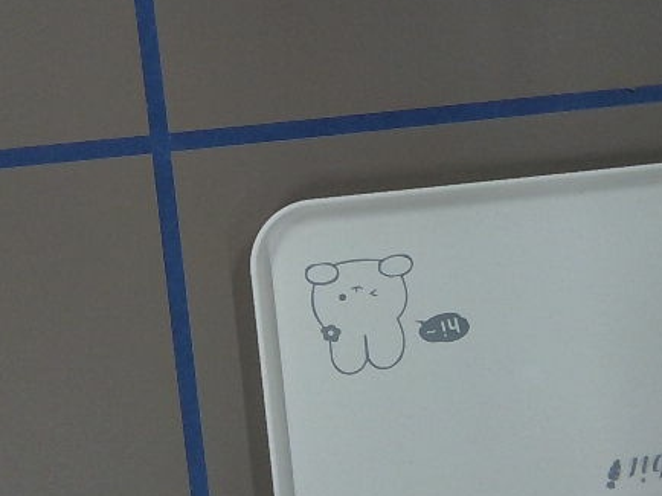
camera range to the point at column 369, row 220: 15.4 in
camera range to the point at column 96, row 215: 14.8 in
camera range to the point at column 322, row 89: 15.2 in
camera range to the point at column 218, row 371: 15.3 in
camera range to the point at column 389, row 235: 15.4 in
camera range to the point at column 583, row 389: 16.2 in
